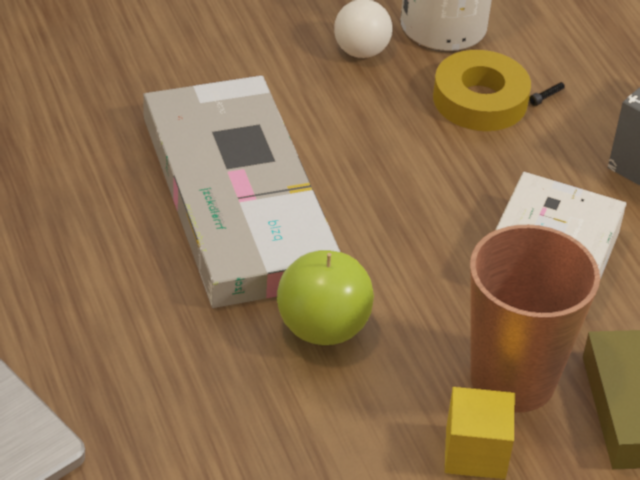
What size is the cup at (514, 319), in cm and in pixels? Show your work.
Actual span ≈ 10.8 cm
Edges: (485, 389), (553, 228)
Span in the image = √((553 - 485)² + (389 - 228)²) = 175 px
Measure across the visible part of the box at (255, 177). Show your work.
Actual span ≈ 9.0 cm
Edges: (176, 206), (300, 162)
Span in the image = √((300 - 176)² + (206 - 162)²) = 132 px
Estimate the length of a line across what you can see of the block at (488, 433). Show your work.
Actual span ≈ 3.9 cm
Edges: (446, 429), (513, 436)
Span in the image = √((513 - 446)² + (436 - 429)²) = 67 px
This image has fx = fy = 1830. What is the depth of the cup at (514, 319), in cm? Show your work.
Depth = focal length · actual span / span in the image = 1830 · 10.8 / 175 = 112.9 cm
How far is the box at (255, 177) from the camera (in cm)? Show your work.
Depth = focal length · actual span / span in the image = 1830 · 9.0 / 132 = 124.8 cm
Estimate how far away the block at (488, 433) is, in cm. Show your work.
Depth = focal length · actual span / span in the image = 1830 · 3.9 / 67 = 106.5 cm
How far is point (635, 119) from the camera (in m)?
1.25
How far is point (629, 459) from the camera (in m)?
1.09
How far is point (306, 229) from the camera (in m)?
1.20
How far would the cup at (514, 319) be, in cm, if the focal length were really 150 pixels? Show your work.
Depth = focal length · actual span / span in the image = 150 · 10.8 / 175 = 9.3 cm
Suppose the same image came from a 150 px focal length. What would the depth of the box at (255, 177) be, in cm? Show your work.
Depth = focal length · actual span / span in the image = 150 · 9.0 / 132 = 10.2 cm
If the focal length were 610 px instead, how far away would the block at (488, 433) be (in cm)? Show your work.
Depth = focal length · actual span / span in the image = 610 · 3.9 / 67 = 35.5 cm
